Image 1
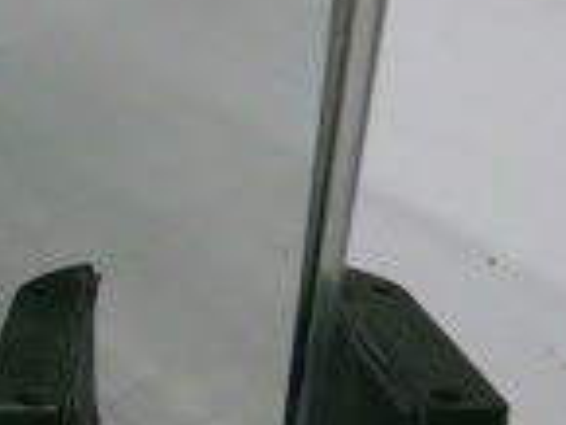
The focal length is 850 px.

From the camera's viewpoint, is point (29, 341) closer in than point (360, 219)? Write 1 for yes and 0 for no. 1
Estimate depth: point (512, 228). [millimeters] 244 mm
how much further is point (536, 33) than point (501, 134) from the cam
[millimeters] 48 mm
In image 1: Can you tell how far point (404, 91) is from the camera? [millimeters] 298 mm
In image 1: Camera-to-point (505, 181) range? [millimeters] 260 mm
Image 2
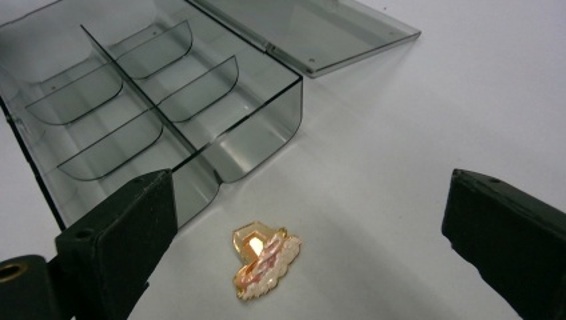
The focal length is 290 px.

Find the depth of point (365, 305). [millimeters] 127 mm
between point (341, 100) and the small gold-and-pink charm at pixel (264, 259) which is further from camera point (341, 100)
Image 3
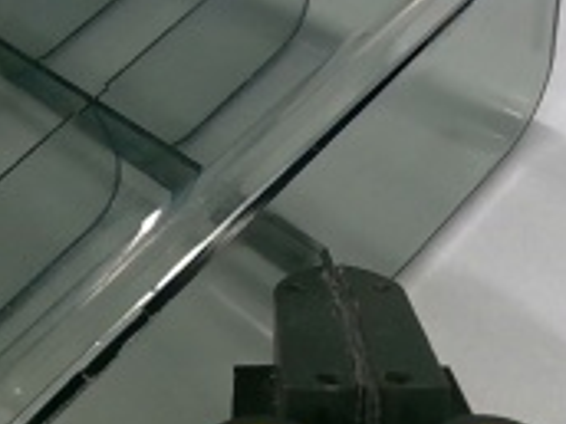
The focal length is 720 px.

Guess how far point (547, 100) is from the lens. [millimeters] 145 mm
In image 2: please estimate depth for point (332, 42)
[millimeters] 222 mm
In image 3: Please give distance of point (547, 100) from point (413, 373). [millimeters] 88 mm
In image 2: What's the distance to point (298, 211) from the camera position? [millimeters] 153 mm
